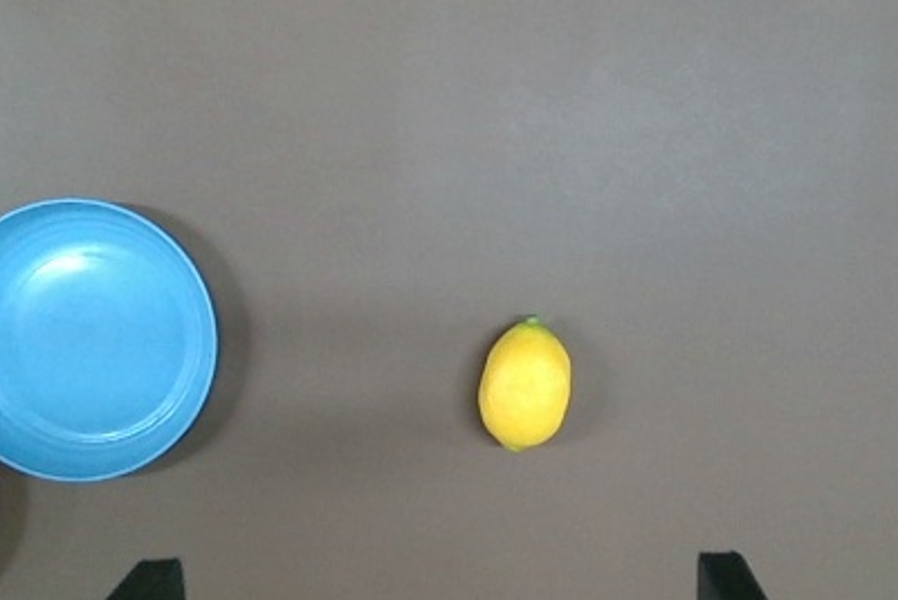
Input: how long is the thing, the lemon seen at [524, 394]
Options: 5.8 inches | 17.9 inches | 3.3 inches | 10.2 inches
Output: 3.3 inches
Input: What width must the gripper clear to close on the lemon seen at [524, 394]?
Options: 5.0 inches | 10.9 inches | 2.3 inches
Output: 2.3 inches
Input: dist the blue plate seen at [75, 320] to the lemon seen at [524, 394]?
Options: 23.4 inches | 12.9 inches
Output: 12.9 inches
